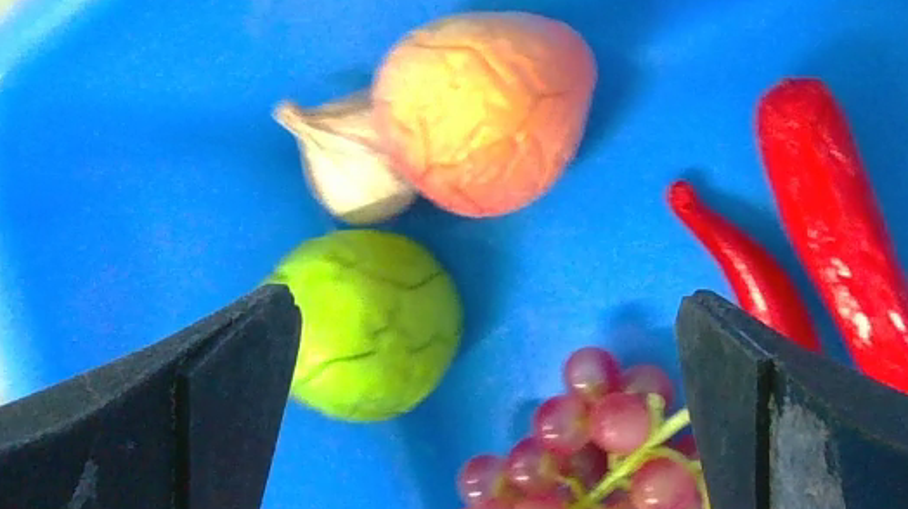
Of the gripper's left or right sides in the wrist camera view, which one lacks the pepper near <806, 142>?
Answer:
Left
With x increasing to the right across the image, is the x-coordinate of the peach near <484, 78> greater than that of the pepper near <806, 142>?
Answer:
No
